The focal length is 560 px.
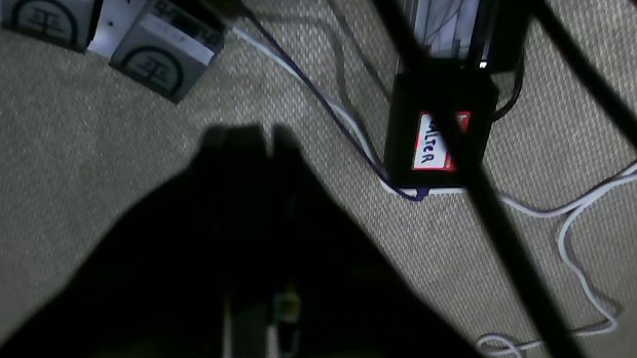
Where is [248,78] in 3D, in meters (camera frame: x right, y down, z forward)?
(-0.076, -0.106, 0.582)

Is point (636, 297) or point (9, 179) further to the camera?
point (636, 297)

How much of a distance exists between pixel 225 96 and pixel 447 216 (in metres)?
0.320

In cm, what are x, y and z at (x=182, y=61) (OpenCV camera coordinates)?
(-13.4, -11.6, 53.0)

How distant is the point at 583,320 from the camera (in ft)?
2.903

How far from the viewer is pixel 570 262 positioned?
82.1 cm

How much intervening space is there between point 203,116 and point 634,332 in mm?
730

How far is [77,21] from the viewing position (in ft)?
1.630

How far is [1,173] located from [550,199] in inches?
26.82

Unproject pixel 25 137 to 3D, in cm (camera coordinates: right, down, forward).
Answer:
(-33.3, -4.7, 59.4)

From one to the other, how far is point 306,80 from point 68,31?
24.4 cm

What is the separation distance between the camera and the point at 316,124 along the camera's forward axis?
2.050 feet

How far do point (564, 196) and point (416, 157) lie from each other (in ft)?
0.945

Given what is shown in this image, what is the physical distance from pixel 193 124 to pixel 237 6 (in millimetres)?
141

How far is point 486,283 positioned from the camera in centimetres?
80.2

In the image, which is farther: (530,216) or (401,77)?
(530,216)

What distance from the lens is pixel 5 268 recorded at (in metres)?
0.711

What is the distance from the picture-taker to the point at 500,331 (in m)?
0.866

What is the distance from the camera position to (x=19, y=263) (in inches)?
27.75

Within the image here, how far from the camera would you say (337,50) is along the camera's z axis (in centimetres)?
57.2
